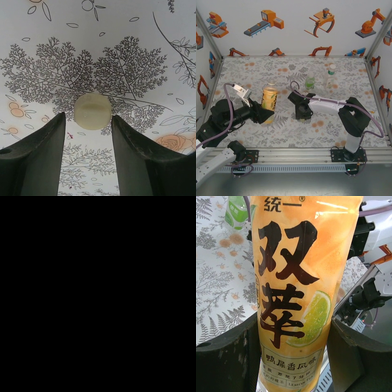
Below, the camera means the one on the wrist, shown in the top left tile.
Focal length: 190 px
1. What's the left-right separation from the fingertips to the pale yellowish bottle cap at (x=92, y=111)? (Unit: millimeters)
Right by 3 mm.
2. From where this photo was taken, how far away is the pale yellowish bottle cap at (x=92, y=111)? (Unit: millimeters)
136 mm.
